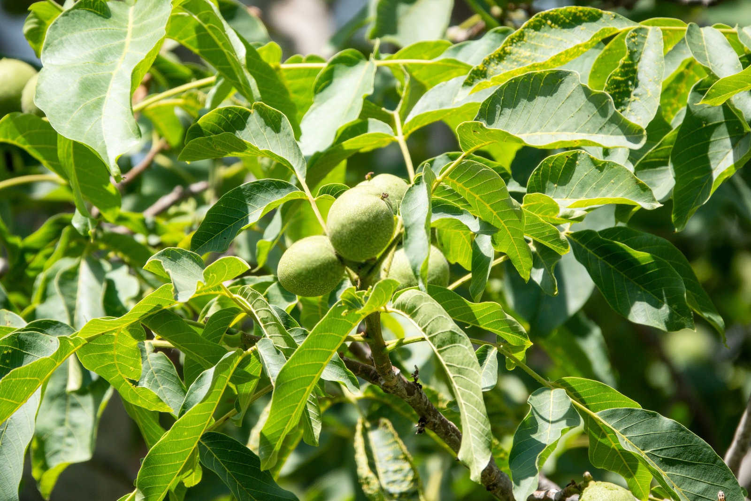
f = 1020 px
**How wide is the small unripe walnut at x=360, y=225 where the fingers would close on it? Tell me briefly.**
4.0cm

